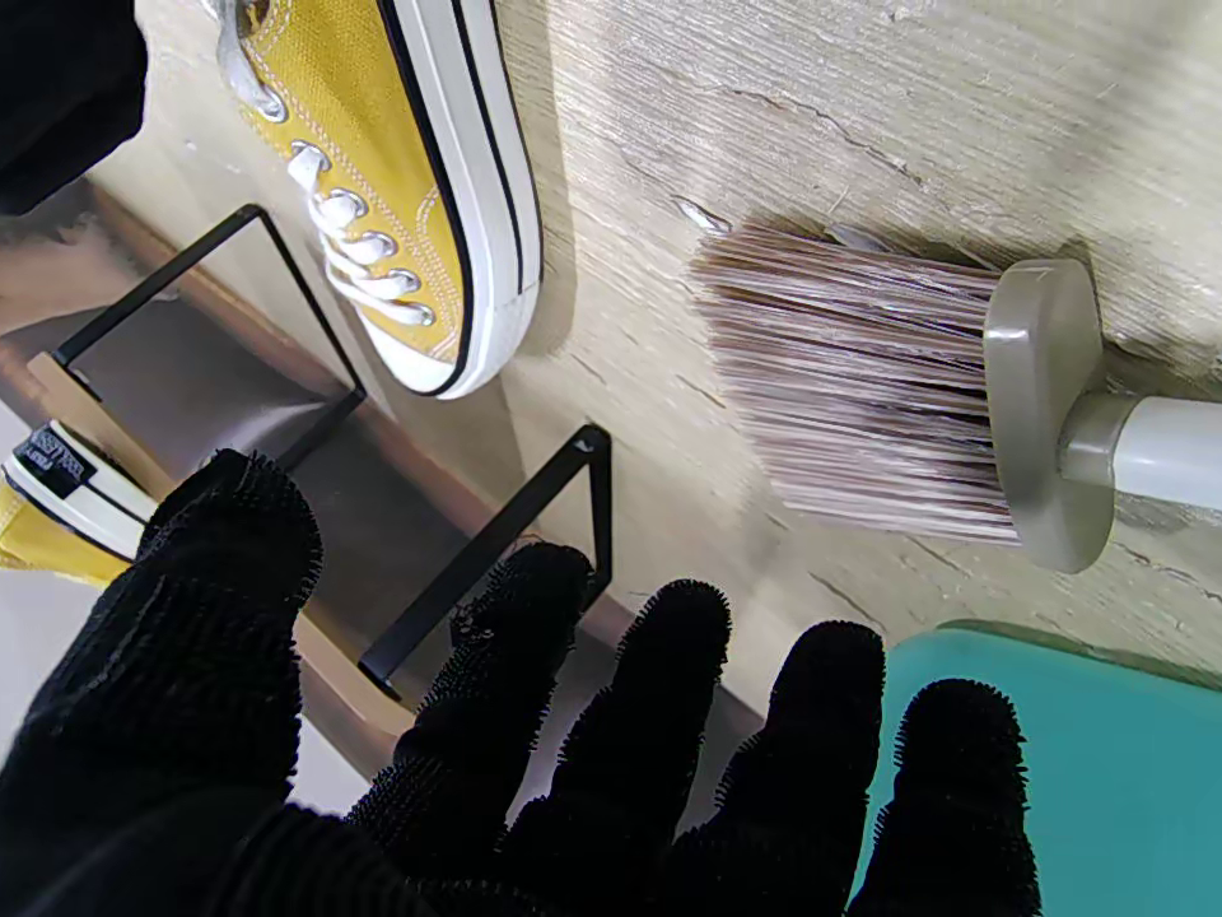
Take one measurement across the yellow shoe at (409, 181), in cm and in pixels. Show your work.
Physical span ~ 6.8 cm
Opposite edges: (308, 205), (525, 154)
Span in pixels = sqrt((525 - 308)**2 + (205 - 154)**2) = 223 px
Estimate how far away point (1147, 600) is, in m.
0.170
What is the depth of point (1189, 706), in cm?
17.3
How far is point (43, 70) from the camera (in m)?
0.127
